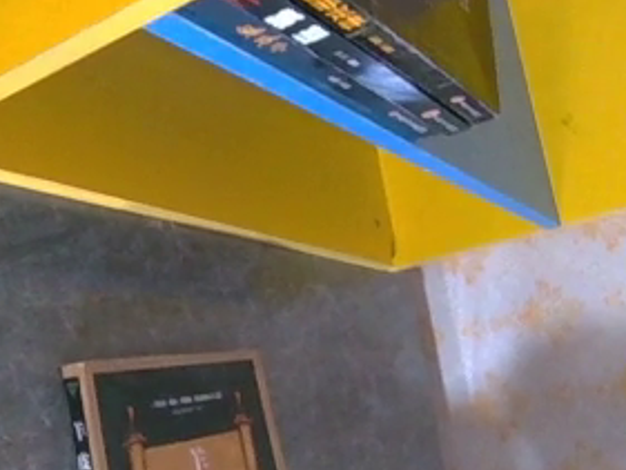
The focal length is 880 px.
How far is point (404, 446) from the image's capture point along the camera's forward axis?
2.292ft

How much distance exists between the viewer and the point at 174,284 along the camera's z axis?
0.48 m

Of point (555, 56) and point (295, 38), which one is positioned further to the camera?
point (555, 56)

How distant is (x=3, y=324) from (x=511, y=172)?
14.31 inches

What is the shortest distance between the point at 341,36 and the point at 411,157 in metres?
0.16

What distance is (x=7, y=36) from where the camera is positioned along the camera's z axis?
11.46 inches

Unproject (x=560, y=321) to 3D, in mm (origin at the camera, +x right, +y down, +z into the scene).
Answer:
(210, 76, 800)

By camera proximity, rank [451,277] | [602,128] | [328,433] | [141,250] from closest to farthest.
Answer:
[141,250] < [328,433] < [602,128] < [451,277]

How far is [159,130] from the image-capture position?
488 millimetres

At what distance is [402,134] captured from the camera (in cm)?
43.2

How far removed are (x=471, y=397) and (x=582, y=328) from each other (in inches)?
4.49

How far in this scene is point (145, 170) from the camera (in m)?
0.47

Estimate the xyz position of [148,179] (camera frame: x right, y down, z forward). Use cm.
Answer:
(-8.9, -3.0, 46.8)

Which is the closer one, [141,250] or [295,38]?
[295,38]

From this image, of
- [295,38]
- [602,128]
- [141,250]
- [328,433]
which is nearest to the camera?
[295,38]

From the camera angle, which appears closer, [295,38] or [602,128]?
[295,38]

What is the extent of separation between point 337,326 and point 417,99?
0.29m

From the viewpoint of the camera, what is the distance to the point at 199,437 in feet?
1.45

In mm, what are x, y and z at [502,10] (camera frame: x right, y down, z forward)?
(143, -173, 716)

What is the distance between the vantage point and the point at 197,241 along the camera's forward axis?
1.693 feet

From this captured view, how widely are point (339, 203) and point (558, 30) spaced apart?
0.22 m

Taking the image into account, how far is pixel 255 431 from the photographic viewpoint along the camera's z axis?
1.588 ft

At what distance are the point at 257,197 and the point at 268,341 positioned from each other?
93mm
